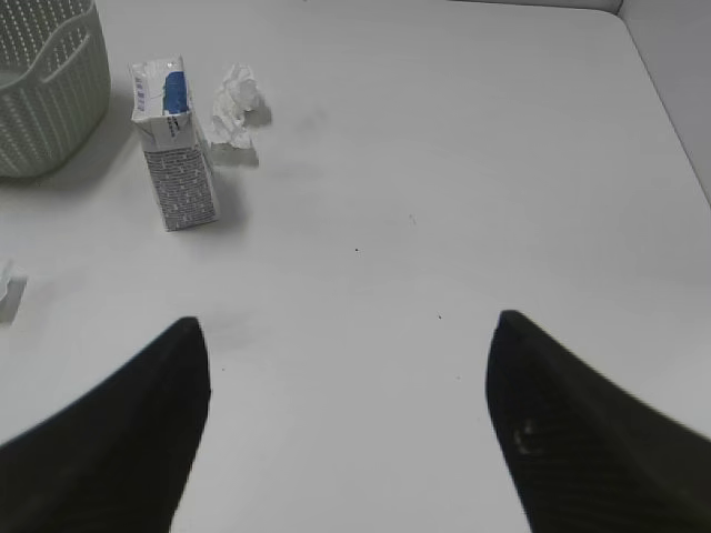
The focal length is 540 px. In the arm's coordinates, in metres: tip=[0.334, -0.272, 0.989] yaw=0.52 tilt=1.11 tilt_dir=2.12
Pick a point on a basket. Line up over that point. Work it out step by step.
Basket: at (43, 90)
Spot straight below the gripper: below the picture
Gap right in the picture: about -0.204 m
Gap up in the picture: about 0.254 m
Picture right, in the arm's axes = (cos(yaw), sin(yaw)) = (cos(0.52), sin(0.52)) = (0.868, 0.497)
Picture up, in the arm's axes = (-sin(yaw), cos(yaw)) = (-0.497, 0.868)
Move = gap right * picture right + gap up * picture up = -0.204 * (0.868, 0.497) + 0.254 * (-0.497, 0.868) = (-0.303, 0.119) m
Target = tip + move = (0.334, -0.272) + (-0.303, 0.119) = (0.031, -0.153) m
Length of the move = sqrt((-0.303)^2 + 0.119^2) = 0.326 m
Already lined up (within 0.02 m)? 0.326 >= 0.02, so no
